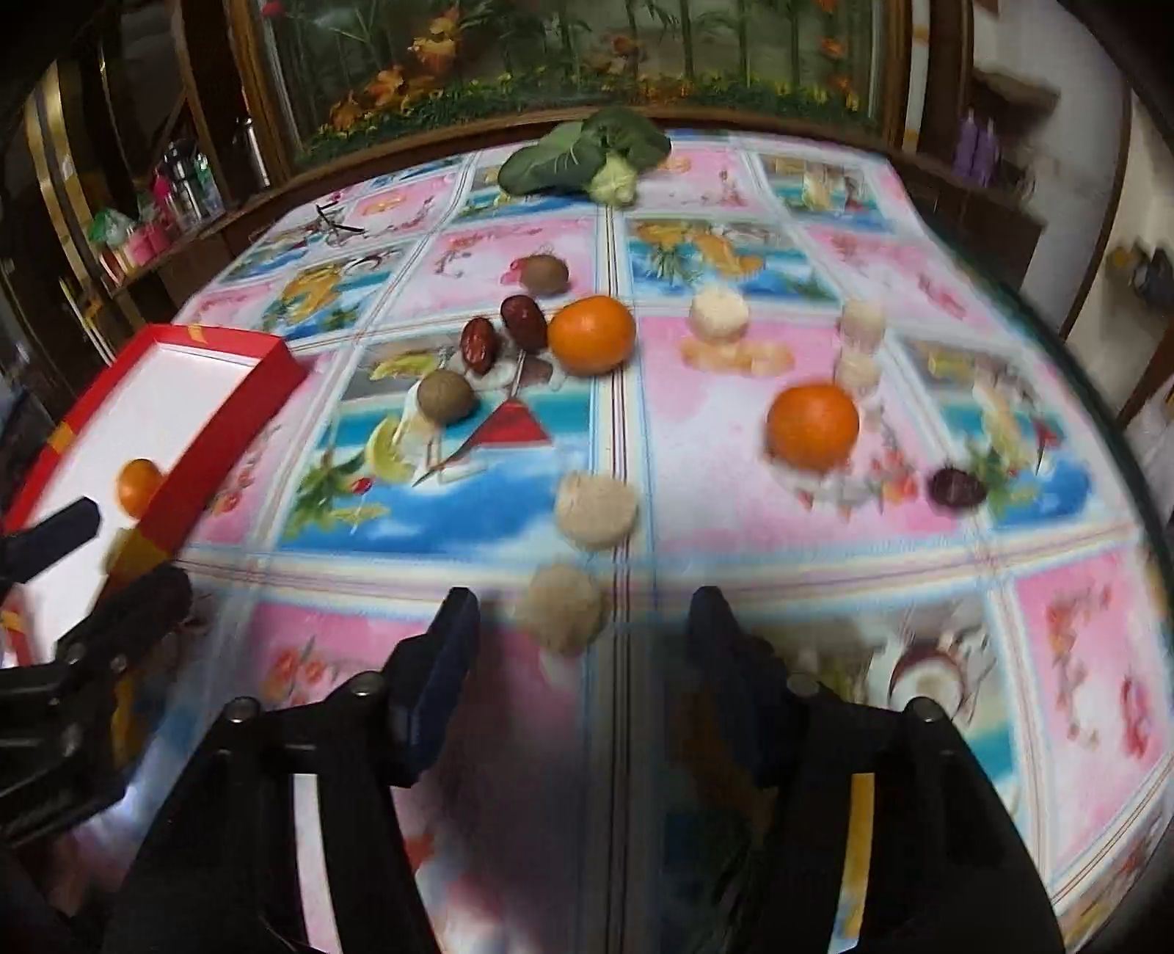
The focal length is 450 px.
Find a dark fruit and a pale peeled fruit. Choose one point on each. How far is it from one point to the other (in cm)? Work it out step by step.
Dark fruit: pixel (958, 486), depth ≈ 12.0 cm
Pale peeled fruit: pixel (562, 606), depth ≈ 11.1 cm
Offset in the image plane ≈ 14.2 cm
Depth offset = 12.0 − 11.1 = 0.9 cm
Straight-line distance = √(offset in the image plane² + depth offset²) = √(14.2² + 0.9²) = 14.2 cm
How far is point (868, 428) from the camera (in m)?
0.153
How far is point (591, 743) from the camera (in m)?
0.100
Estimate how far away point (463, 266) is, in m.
0.255
